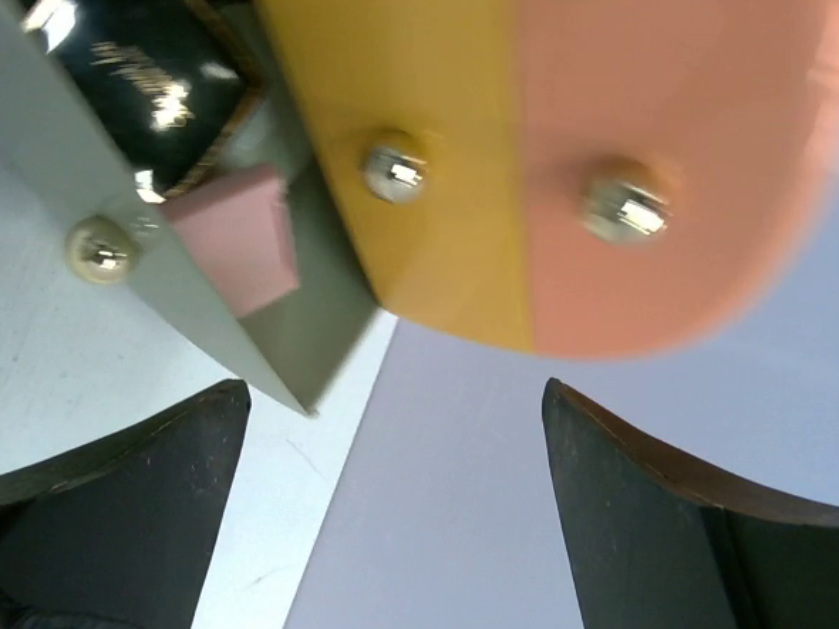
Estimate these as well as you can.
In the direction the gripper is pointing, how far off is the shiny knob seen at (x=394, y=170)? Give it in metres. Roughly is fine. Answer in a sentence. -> In the gripper's forward direction, the gap from the tips to the shiny knob seen at (x=394, y=170) measures 0.07 m.
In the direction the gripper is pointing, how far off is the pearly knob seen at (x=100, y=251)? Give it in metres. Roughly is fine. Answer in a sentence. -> In the gripper's forward direction, the gap from the tips to the pearly knob seen at (x=100, y=251) measures 0.05 m.
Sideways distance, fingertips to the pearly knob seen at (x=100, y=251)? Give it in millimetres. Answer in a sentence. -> The left/right gap between the gripper fingers and the pearly knob seen at (x=100, y=251) measures 98 mm left.
